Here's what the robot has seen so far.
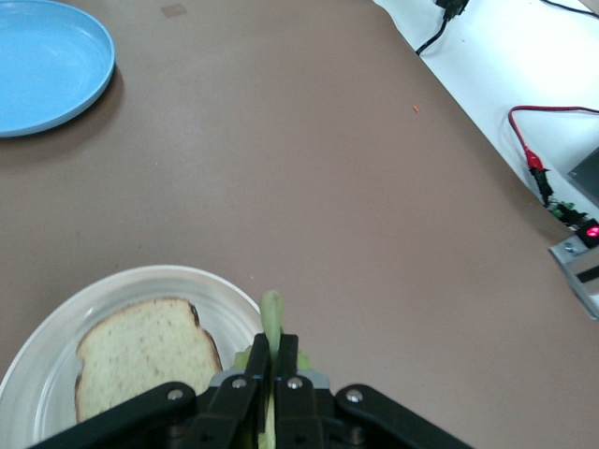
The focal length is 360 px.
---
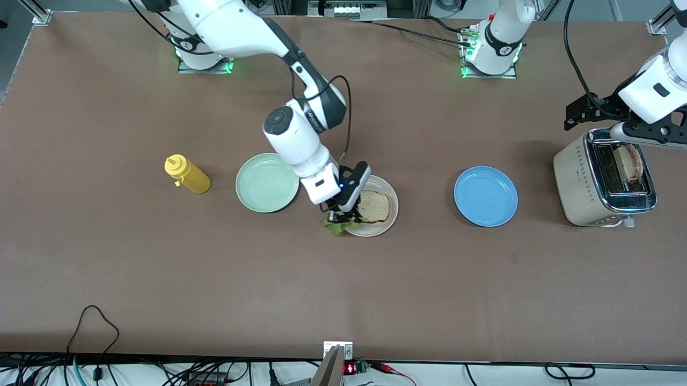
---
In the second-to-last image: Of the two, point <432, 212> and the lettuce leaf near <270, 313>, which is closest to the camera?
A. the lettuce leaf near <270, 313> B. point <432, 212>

A.

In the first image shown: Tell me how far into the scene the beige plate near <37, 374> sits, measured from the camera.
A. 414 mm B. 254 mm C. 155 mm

B.

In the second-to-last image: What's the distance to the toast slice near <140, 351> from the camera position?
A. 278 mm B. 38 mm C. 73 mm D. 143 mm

A.

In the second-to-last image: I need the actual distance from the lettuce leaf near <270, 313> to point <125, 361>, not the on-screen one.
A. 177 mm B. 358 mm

A.

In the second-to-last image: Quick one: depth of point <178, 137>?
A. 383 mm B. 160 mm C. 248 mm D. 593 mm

A.

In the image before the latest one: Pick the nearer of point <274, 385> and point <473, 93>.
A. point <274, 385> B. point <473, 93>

A.

